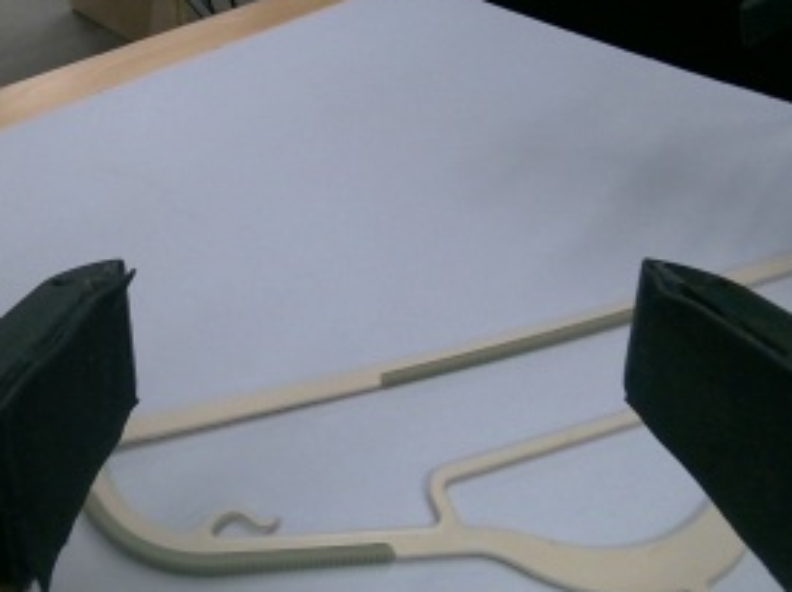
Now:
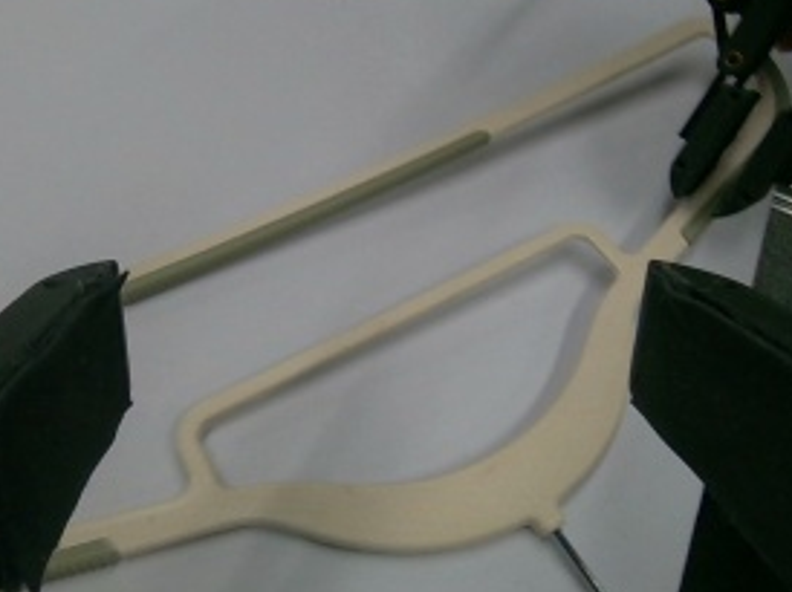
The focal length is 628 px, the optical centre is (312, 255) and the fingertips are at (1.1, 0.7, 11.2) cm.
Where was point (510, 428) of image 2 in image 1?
[669, 525]
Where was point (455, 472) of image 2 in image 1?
[629, 547]
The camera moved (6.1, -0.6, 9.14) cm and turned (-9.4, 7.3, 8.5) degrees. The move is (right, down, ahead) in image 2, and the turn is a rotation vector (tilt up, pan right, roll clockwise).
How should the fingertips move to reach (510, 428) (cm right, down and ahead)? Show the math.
Same point in image 1: (669, 525)
Lens distortion: small
Corrected for the turn = (669, 525) rotated by (9.4, -7.3, -8.5) degrees = (581, 355)
Parallax in y = 355 - 428 = -73 px
Pixels from centre = 355 - 255 = 100 px
Depth = (focal length * move down - pixels from centre * move ahead) / parallax = (628 * (-0.6) - 100 * 9.14) / (-73) = (-376.8 - 914) / (-73) = -1290.8 / (-73) = 17.7 cm
Right of the camera = (x - centre x) * depth / focal length = (510 - 312) * 17.7 / 628 = 5.6 cm
Down from the camera = (y - centre y) * depth / focal length = (428 - 255) * 17.7 / 628 = 4.9 cm
Offset = (right, down, depth) - fingertips = (5.6, 4.9, 17.7) - (1.1, 0.7, 11.2) = (4.5, 4.2, 6.5) cm
Between the fingers? no
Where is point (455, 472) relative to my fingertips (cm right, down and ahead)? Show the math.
Same point in image 1: (629, 547)
Lens distortion: small
Corrected for the turn = (629, 547) rotated by (9.4, -7.3, -8.5) degrees = (549, 380)
Parallax in x = 549 - 455 = 94 px
Pixels from centre = 549 - 312 = 237 px
Depth = (focal length * move right - pixels from centre * move ahead) / parallax = (628 * 6.1 - 237 * 9.14) / 94 = (3830.8 - 2166.18) / 94 = 1664.62 / 94 = 17.7 cm
Right of the camera = (x - centre x) * depth / focal length = (455 - 312) * 17.7 / 628 = 4.0 cm
Down from the camera = (y - centre y) * depth / focal length = (472 - 255) * 17.7 / 628 = 6.1 cm
Offset = (right, down, depth) - fingertips = (4.0, 6.1, 17.7) - (1.1, 0.7, 11.2) = (2.9, 5.4, 6.5) cm
Between the fingers? no
